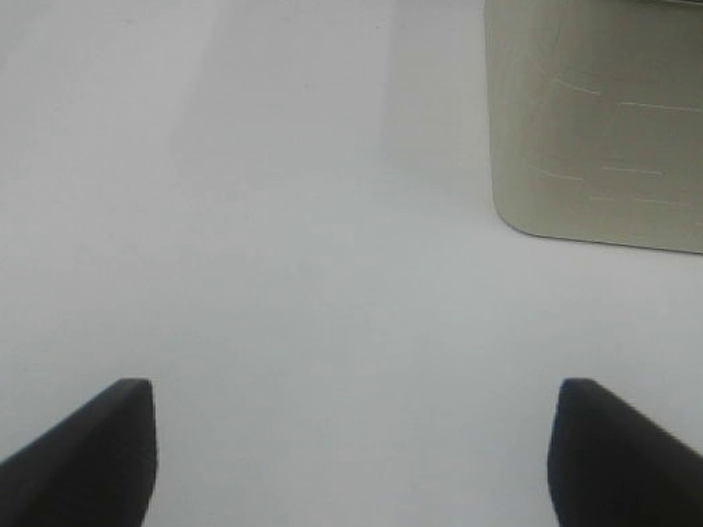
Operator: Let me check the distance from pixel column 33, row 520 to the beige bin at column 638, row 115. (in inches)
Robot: 14.8
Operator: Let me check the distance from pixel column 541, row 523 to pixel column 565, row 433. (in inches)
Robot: 10.8
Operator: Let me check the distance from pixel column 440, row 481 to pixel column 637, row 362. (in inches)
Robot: 5.9
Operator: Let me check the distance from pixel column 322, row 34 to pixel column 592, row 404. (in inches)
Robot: 22.7
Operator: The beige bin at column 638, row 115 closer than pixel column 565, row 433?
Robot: no
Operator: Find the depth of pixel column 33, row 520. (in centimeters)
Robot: 7.7
